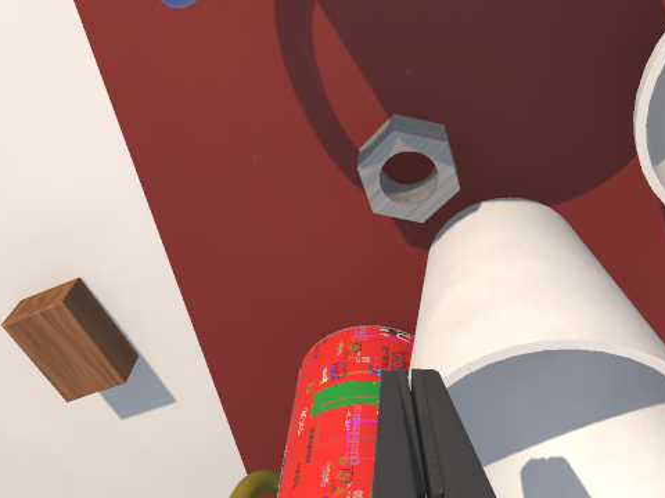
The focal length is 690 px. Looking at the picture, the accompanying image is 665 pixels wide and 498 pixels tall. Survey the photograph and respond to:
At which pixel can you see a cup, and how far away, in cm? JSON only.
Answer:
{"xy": [556, 399], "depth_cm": 24.9}

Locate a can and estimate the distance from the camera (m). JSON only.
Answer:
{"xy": [340, 412], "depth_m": 0.249}

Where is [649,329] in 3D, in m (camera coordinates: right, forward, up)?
(0.086, 0.186, -0.022)

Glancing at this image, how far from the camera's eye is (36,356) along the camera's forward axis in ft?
0.970

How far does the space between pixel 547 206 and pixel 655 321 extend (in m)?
0.073

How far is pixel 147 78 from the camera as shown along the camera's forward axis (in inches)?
9.74

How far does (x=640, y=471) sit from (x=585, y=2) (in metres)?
0.149

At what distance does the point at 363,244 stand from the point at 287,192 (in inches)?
1.45

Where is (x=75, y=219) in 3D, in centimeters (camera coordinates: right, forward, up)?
(-10.5, 28.2, 1.2)

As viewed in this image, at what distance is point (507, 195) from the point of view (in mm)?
260

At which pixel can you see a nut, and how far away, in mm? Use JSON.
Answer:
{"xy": [408, 195], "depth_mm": 252}

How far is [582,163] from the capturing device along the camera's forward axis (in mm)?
251

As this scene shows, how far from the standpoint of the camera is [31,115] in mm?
260

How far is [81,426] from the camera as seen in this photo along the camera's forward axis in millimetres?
344

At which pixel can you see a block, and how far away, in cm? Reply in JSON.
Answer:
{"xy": [71, 340], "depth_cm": 29.0}

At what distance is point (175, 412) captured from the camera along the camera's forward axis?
33.4cm

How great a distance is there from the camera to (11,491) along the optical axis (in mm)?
374
